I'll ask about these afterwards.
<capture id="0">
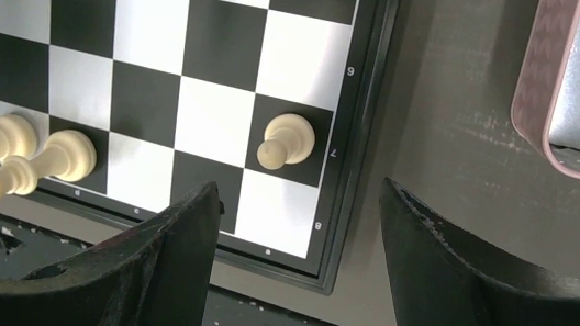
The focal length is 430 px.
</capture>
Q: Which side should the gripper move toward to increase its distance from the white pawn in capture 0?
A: right
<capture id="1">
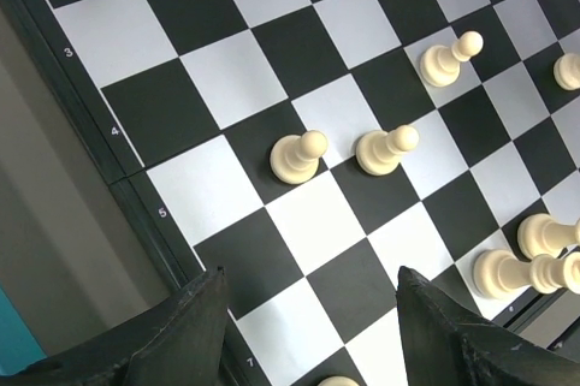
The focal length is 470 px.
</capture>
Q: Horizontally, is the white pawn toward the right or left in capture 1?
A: right
